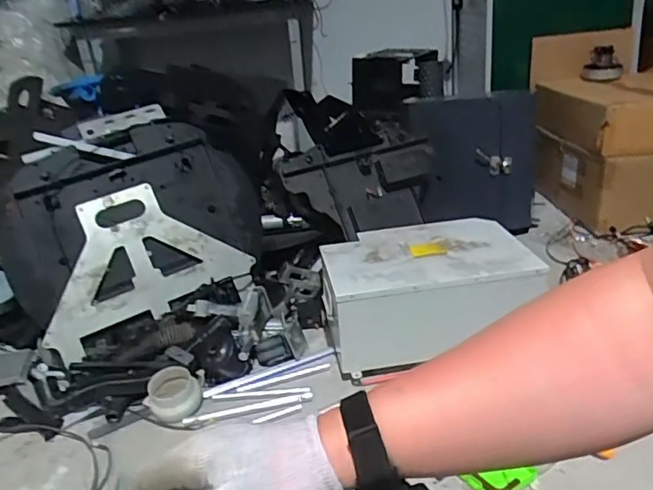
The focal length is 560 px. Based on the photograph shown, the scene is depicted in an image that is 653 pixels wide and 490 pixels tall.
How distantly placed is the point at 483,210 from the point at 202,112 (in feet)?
2.88

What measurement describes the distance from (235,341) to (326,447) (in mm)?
858

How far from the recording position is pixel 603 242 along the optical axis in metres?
1.61

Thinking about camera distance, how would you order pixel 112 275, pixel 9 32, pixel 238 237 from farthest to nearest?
pixel 9 32
pixel 238 237
pixel 112 275

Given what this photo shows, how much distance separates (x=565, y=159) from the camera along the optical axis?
191.9cm

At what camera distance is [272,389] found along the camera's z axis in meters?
1.15

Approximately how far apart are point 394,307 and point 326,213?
1.404 feet

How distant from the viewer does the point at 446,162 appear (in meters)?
1.62

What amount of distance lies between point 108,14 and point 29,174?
102.8 centimetres

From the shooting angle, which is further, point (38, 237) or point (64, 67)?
point (64, 67)

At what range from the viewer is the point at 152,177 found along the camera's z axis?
127.1 cm

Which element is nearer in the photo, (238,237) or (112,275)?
(112,275)

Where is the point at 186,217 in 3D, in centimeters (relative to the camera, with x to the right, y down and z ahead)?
(-32.9, -6.4, 130.6)

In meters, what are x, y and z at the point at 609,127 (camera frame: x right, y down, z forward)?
(0.786, -0.328, 1.548)

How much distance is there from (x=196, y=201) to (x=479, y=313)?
2.271 feet

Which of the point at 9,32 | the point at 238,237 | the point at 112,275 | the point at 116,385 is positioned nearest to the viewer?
the point at 116,385

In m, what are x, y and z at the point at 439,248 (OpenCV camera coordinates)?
(0.247, 0.008, 1.219)

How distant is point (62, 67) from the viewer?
2.05m

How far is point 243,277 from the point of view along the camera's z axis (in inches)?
51.84

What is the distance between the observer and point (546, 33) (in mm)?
2147

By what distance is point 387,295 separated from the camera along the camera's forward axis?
108.7 cm

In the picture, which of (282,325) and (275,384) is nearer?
(275,384)

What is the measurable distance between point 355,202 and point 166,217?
1.591 ft
